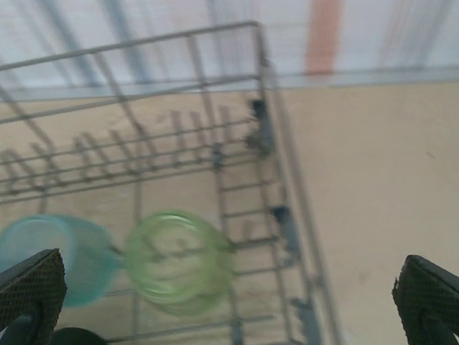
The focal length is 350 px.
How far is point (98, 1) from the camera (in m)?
0.438
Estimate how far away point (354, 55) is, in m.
0.484
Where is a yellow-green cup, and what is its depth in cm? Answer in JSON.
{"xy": [178, 260], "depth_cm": 23.9}
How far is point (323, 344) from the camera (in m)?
0.311
